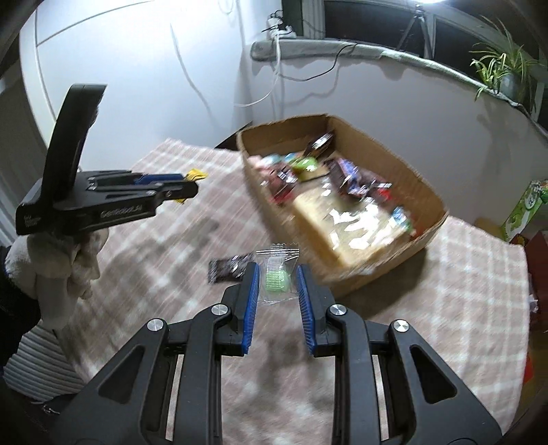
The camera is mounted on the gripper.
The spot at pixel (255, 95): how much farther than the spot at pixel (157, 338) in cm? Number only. 64.3
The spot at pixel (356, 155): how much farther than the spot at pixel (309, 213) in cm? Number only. 9.2
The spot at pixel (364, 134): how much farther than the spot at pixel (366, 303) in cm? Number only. 9.4
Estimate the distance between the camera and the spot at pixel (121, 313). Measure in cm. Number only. 17.7
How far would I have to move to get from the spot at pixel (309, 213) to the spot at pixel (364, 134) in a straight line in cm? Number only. 16.4
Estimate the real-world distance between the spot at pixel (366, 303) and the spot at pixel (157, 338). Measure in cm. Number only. 18.4
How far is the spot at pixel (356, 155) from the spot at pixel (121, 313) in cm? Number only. 38.8
